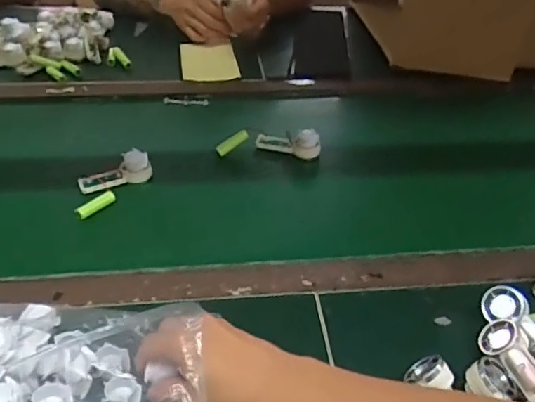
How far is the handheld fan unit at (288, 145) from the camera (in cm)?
77.5
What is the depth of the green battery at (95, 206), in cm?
65.9
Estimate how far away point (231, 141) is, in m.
0.769
